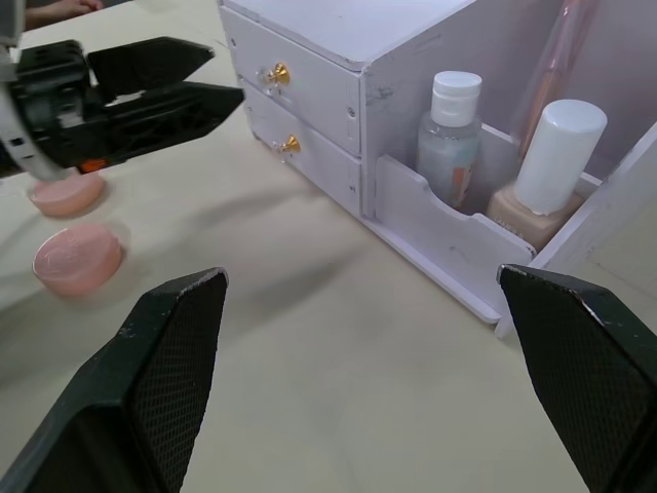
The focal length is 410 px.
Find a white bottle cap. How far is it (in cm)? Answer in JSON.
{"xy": [571, 125], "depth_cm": 15.8}
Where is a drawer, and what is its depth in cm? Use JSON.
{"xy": [320, 92], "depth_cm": 23.5}
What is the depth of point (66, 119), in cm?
18.2
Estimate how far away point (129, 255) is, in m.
0.287
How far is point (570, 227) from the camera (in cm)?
17.5
